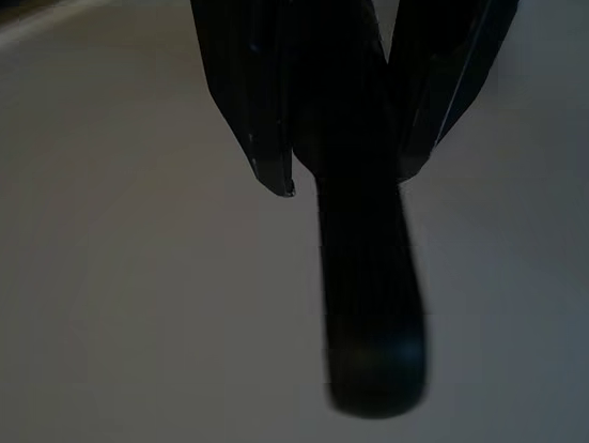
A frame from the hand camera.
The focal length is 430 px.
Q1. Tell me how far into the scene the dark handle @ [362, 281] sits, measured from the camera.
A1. 5.7 cm

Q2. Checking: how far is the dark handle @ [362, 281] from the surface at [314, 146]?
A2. 2.5 cm

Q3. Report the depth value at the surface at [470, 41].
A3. 6.2 cm

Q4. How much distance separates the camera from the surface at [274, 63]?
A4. 6.7 cm

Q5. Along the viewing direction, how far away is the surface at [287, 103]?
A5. 7.4 cm

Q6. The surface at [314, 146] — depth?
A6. 6.9 cm

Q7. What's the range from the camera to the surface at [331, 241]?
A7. 6.1 cm

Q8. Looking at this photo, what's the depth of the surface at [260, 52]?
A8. 6.5 cm

